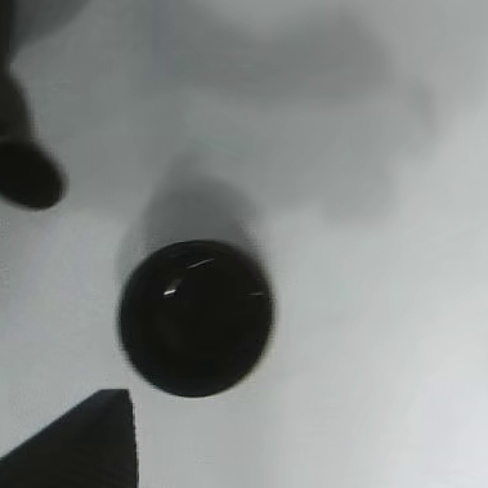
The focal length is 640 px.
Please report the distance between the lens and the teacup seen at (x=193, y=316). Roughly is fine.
Approximately 10 inches.
